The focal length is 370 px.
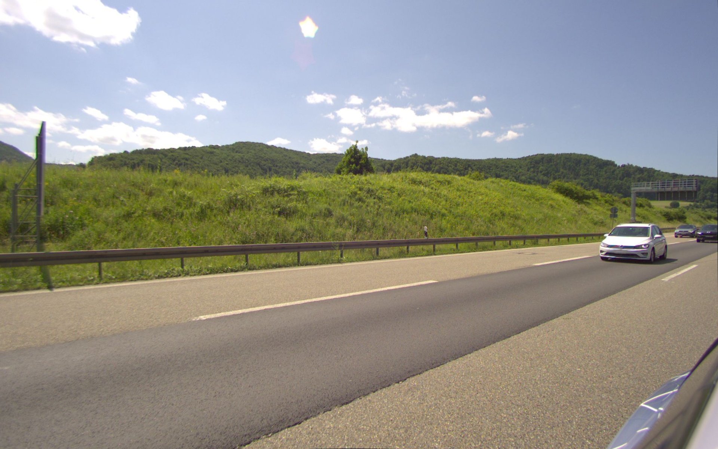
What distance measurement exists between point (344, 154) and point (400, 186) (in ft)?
57.9

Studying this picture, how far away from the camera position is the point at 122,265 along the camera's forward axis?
33.8ft

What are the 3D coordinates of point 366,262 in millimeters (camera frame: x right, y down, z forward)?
(452, 1509, 13779)

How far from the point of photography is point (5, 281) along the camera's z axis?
8.20 metres

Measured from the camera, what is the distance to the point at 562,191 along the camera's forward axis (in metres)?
61.2

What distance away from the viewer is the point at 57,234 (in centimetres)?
1217

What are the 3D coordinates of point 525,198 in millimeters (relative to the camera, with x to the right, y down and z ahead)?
(19544, -2428, 42439)

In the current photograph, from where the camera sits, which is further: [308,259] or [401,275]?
[308,259]

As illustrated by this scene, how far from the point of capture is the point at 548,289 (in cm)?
839

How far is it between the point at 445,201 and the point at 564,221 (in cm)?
1984

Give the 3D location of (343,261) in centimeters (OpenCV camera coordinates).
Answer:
(-39, 150, 1407)

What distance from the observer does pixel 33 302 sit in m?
6.81

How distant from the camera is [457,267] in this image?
12.4m

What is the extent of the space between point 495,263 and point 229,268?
927 centimetres

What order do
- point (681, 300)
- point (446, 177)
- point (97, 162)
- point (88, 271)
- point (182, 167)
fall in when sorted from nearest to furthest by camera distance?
1. point (681, 300)
2. point (88, 271)
3. point (97, 162)
4. point (182, 167)
5. point (446, 177)

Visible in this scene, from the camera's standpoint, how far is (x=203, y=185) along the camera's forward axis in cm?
1773

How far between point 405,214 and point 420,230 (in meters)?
1.60

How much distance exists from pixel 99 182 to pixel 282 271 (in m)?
9.12

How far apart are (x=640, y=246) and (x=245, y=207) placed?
16.5 metres

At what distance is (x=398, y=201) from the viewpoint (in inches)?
969

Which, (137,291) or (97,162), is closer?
(137,291)

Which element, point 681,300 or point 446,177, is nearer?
point 681,300

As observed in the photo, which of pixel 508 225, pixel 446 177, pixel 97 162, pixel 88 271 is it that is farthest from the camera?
pixel 446 177
